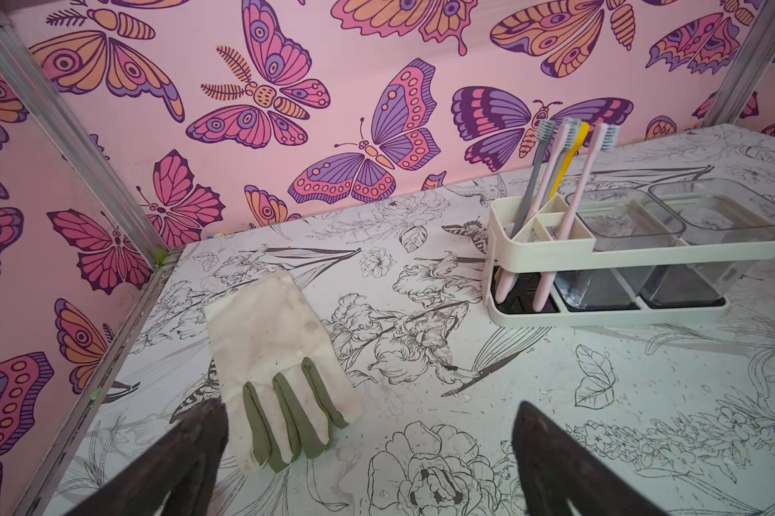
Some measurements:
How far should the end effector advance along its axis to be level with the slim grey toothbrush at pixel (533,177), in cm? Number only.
24.1

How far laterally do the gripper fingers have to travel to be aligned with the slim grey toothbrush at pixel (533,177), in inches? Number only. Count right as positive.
6.8

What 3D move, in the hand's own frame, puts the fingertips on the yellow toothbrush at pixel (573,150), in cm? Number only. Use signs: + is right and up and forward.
[19.7, 4.5, 22.8]

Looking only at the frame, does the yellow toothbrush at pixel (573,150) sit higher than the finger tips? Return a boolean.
true

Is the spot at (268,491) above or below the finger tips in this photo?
below

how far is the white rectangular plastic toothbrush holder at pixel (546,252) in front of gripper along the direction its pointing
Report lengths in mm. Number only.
173

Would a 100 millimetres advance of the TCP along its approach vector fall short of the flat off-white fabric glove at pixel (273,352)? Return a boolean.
true

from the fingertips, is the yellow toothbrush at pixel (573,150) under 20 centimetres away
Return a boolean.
false

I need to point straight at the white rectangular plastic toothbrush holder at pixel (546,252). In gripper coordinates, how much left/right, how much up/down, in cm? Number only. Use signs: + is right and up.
[16.1, -3.1]

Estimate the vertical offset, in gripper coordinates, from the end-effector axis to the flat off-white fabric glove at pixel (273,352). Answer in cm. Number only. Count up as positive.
-16.1

